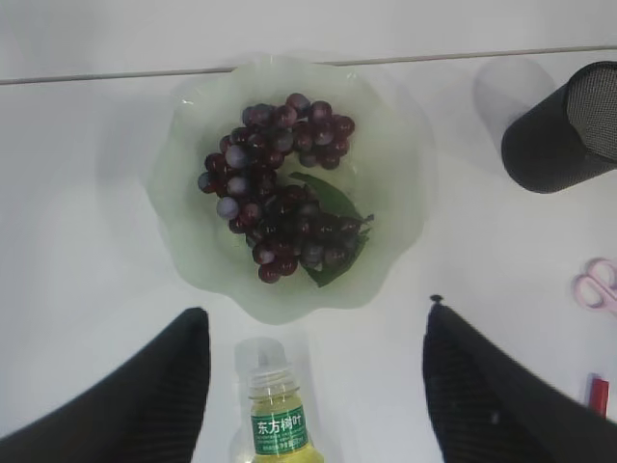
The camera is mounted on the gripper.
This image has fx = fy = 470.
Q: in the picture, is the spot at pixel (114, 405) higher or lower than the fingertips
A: lower
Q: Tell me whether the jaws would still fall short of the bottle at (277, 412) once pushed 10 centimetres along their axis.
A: yes
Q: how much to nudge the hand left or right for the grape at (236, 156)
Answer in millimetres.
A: left by 60
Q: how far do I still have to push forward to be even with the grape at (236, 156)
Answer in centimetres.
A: 25.9
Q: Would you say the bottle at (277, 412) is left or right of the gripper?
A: left
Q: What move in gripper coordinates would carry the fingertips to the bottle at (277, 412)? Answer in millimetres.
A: left by 26, down by 188 and forward by 174
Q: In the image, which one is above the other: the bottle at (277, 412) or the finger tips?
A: the finger tips
